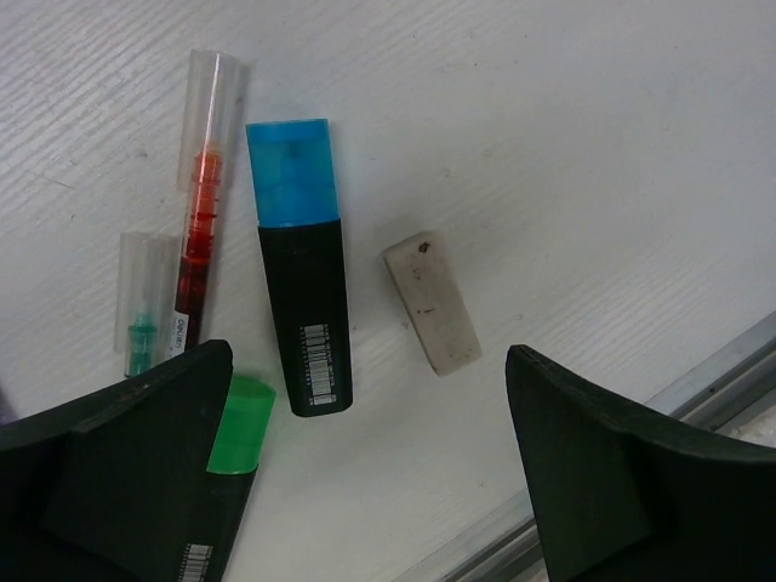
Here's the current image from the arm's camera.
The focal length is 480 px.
Prompt: What distance separates the beige eraser from the camera in centimetres?
Response: Close to 16.9cm.

Prompt: Distance from camera: which is greater, the red pen or the green-capped highlighter at 224,488?
Response: The green-capped highlighter, it's more distant.

Prompt: how far the beige eraser at 416,261 from the green-capped highlighter at 224,488
Answer in centimetres.
Response: About 10.9cm apart.

Prompt: Check whether the width of the blue-capped highlighter at 300,227 is under 6cm. True or false?
Response: True

Prompt: What's the beige eraser's width in centimetres?
Response: Probably around 2.0cm.

Prompt: Please report the distance between the lens and the blue-capped highlighter at 300,227. Answer in centimetres.
Response: 15.3cm, roughly.

